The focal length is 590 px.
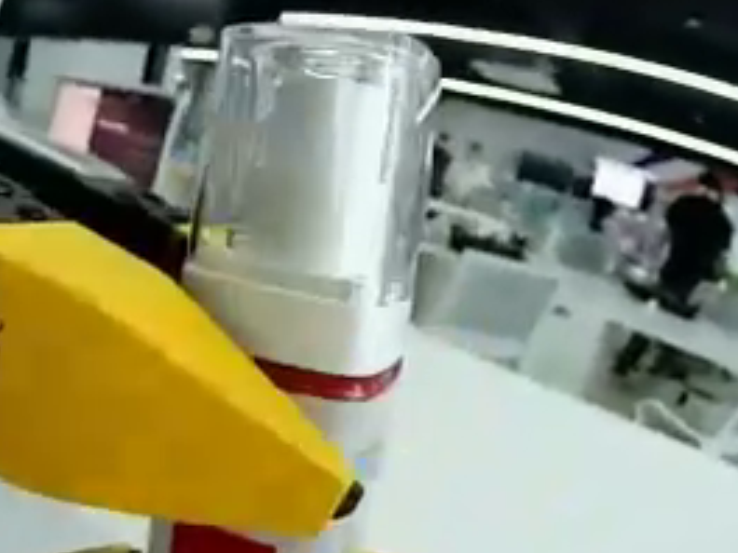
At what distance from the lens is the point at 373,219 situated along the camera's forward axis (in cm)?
7.4

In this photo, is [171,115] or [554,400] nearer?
[171,115]

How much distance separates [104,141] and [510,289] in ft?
4.97

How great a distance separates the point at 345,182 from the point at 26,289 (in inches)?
1.55

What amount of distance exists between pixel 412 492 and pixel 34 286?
654 millimetres

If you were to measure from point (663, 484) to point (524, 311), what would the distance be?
1.24 m

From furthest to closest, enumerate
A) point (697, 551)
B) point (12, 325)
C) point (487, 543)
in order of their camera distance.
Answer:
point (697, 551) → point (487, 543) → point (12, 325)

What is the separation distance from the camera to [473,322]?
200.5 cm

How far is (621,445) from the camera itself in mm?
950

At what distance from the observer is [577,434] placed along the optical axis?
3.112 feet

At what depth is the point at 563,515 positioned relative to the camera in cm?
67.3

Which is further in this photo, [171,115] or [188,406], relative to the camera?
[171,115]

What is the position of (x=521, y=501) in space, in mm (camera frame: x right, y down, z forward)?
(199, 274, 683)

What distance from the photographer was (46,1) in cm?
70.5

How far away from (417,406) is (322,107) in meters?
0.87

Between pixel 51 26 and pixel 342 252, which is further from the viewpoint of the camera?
pixel 51 26

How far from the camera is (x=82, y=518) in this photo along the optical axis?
1.434 feet

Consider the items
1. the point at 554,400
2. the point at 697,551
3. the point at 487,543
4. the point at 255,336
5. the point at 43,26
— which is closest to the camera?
the point at 255,336

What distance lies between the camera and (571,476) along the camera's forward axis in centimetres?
78.8

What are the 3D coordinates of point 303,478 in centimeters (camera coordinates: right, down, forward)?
(-0.6, 2.1, 5.8)

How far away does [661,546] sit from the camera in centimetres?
63.9

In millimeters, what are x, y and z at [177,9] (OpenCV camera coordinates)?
(-185, -277, 539)
